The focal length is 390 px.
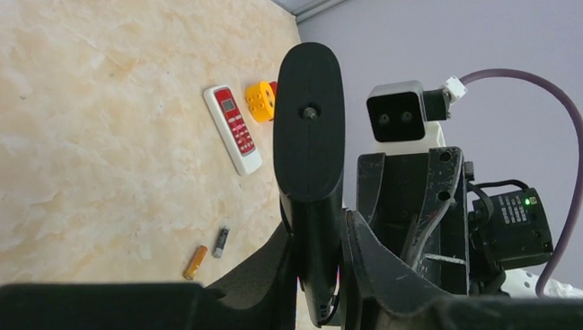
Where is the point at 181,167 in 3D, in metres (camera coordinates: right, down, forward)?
(-0.131, 0.003, 0.482)

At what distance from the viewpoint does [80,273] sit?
0.34 meters

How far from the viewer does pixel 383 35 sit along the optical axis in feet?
2.96

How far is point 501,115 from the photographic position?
30.71 inches

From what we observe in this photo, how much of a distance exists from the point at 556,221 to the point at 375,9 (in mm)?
613

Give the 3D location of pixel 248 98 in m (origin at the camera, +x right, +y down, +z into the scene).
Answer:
(-0.070, -0.110, 0.651)

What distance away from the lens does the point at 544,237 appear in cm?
29.2

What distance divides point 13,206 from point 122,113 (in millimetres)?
147

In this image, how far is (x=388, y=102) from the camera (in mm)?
289

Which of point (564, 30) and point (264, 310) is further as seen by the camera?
point (564, 30)

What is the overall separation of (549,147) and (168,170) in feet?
2.35

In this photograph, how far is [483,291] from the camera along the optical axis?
32.9 cm

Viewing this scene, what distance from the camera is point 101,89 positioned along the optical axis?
417 millimetres

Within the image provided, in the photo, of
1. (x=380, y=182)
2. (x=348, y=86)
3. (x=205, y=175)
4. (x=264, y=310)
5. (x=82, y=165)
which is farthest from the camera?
(x=348, y=86)

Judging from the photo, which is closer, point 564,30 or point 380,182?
point 380,182

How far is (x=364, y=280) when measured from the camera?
86 mm

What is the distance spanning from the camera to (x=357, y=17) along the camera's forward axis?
93.0cm

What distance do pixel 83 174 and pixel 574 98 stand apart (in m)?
0.83

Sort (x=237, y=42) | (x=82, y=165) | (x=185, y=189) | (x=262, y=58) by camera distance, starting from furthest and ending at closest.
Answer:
(x=262, y=58) → (x=237, y=42) → (x=185, y=189) → (x=82, y=165)

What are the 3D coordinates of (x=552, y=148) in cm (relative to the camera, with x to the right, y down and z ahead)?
(52.6, -3.3, 73.5)

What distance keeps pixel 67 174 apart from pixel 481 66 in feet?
2.55

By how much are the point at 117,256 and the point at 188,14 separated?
14.41 inches

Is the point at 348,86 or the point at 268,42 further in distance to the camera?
the point at 348,86
